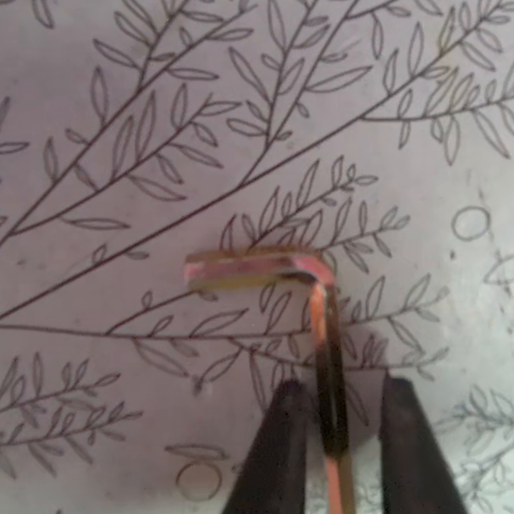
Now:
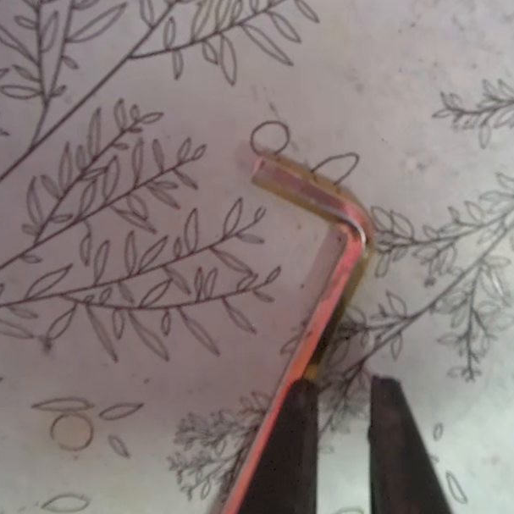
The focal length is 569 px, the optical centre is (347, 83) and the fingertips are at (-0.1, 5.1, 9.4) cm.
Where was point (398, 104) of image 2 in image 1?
out of view
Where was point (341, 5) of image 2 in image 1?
out of view
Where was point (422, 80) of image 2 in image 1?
out of view
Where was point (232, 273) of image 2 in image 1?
[401, 346]
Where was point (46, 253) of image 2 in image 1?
[225, 293]
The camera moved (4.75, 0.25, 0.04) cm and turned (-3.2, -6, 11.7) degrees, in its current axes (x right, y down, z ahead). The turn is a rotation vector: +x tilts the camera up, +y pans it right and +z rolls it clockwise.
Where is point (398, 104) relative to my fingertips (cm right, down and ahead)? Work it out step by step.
Match in image 1: out of view, so can't triangulate
Depth ≈ 9.4 cm
Right of the camera = (x - centre x) × depth / focal length = (398 - 347) × 9.4 / 569 = 0.8 cm
Down from the camera = (y - centre y) × depth / focal length = (104 - 83) × 9.4 / 569 = 0.3 cm
From the fingertips = (right, down, depth) - fingertips = (0.8, 0.3, 9.4) - (-0.1, 5.1, 9.4) = (0.9, -4.8, 0.0) cm
Between the fingers? no
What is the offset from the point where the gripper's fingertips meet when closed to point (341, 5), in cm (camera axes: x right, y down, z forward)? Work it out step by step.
Match in image 1: out of view, so can't triangulate
Depth ≈ 9.2 cm
Right of the camera = (x - centre x) × depth / focal length = (341 - 347) × 9.2 / 569 = -0.1 cm
Down from the camera = (y - centre y) × depth / focal length = (5 - 83) × 9.2 / 569 = -1.3 cm
From the fingertips = (right, down, depth) - fingertips = (-0.1, -1.3, 9.2) - (-0.1, 5.1, 9.4) = (0.0, -6.4, -0.2) cm
Between the fingers? no
